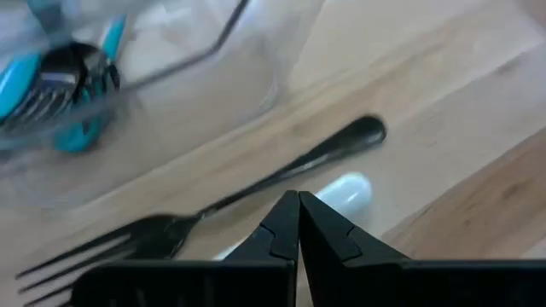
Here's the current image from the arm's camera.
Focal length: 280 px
**Question:** Next, the distance between pixel x=81, y=60 and the dark steel fork @ x=281, y=174. Reply in plain English.
**Answer:** ~113 mm

**Question:** Next, the distance between the white handle @ x=342, y=189 and pixel x=334, y=157. Reply in plain English.
**Answer:** ~18 mm

**Question:** Next, the distance between pixel x=496, y=38 and pixel x=424, y=79. Reply in plain English.
**Answer:** ~64 mm

**Question:** Next, the distance between pixel x=43, y=38 and pixel x=103, y=207. Reply in plain English.
**Answer:** ~91 mm

**Question:** Estimate the camera's range to pixel x=496, y=38. Reply in plain English.
**Answer:** Around 177 mm.

**Question:** I need the depth offset of pixel x=424, y=79 relative to the dark steel fork @ x=281, y=174, please. Reply in plain English.
**Answer:** 25 mm behind.

**Question:** What's the camera depth reading for the white handle @ x=342, y=189? Reply in plain English.
**Answer:** The white handle @ x=342, y=189 sits about 136 mm away.

